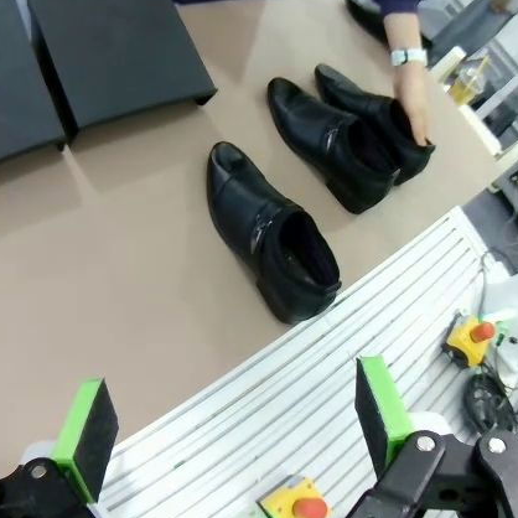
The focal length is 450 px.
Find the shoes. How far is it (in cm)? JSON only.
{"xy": [275, 234], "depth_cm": 52.2}
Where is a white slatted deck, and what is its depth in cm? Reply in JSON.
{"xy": [325, 382], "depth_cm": 71.8}
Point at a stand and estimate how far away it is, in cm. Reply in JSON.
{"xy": [119, 45], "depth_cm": 56.2}
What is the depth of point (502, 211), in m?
2.372
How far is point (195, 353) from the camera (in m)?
0.523
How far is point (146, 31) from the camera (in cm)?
58.5
